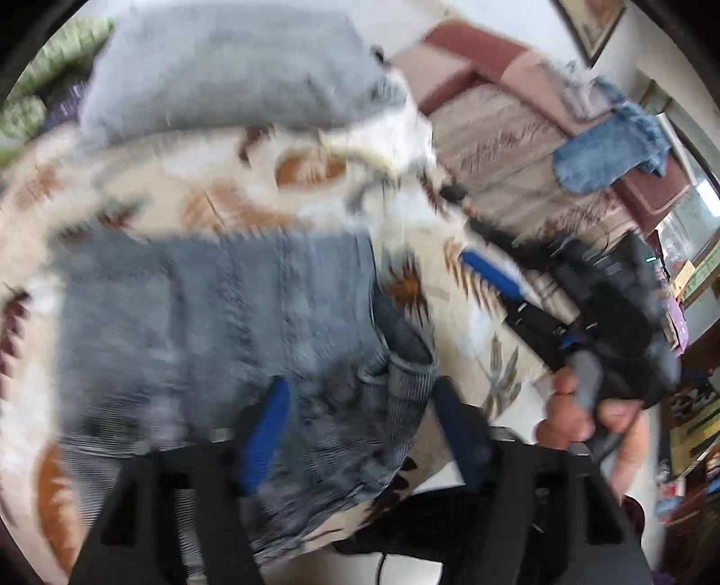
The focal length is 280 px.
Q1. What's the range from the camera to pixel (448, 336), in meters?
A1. Roughly 0.306 m.

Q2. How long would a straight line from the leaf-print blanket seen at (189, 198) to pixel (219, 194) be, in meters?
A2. Roughly 0.040 m.

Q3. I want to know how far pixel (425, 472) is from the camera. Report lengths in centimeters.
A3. Roughly 21.2 cm.

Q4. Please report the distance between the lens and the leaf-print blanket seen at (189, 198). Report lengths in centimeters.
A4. Roughly 27.3 cm.

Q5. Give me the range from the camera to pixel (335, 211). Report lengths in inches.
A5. Roughly 12.7 in.

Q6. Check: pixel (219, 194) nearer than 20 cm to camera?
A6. No.

